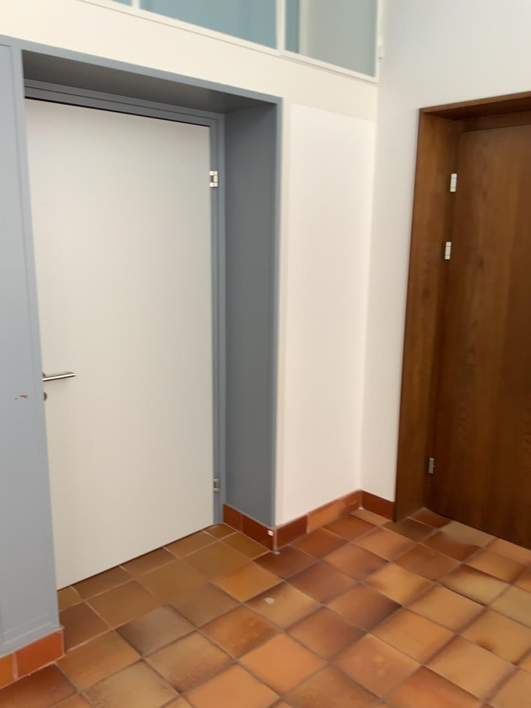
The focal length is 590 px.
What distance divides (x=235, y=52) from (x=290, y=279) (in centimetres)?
102

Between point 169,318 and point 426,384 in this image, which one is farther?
point 426,384

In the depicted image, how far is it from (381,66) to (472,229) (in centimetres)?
96

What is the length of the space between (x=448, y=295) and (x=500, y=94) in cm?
104

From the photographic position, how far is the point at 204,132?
2834 mm

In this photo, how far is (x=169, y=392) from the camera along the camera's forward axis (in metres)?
2.95

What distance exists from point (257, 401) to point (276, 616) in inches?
39.5

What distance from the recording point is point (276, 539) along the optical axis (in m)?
3.07

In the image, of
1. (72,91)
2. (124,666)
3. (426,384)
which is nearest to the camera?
(124,666)

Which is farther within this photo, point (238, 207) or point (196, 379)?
point (196, 379)

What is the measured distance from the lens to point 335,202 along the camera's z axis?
3.01 meters

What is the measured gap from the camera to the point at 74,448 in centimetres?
263

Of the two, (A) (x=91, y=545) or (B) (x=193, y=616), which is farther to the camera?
(A) (x=91, y=545)

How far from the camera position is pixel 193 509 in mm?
3182

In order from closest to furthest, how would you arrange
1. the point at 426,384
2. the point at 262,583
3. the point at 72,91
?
the point at 72,91, the point at 262,583, the point at 426,384

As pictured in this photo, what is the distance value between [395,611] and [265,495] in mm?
849

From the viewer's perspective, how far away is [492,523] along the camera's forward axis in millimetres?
3131

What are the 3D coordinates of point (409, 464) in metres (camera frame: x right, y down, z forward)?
(0.82, 0.67, 3.31)

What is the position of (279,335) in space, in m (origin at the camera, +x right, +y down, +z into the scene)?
(0.07, -0.06, 2.86)

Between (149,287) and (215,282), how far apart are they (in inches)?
14.8

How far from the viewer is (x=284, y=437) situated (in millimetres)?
3014

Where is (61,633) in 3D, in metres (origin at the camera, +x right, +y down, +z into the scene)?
(-0.82, 1.15, 2.35)

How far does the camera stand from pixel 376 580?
274 centimetres
